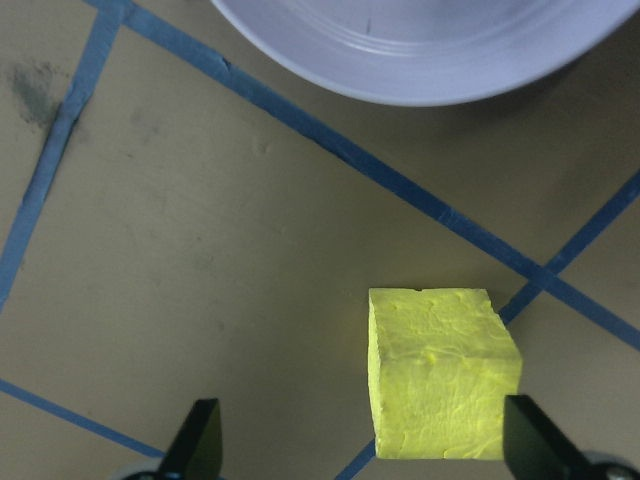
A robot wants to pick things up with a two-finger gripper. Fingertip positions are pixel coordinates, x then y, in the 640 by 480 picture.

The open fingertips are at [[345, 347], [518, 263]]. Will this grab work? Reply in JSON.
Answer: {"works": false, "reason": "slips"}

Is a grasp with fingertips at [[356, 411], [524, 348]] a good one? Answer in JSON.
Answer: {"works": true}

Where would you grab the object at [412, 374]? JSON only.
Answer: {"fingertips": [[347, 328], [504, 407]]}

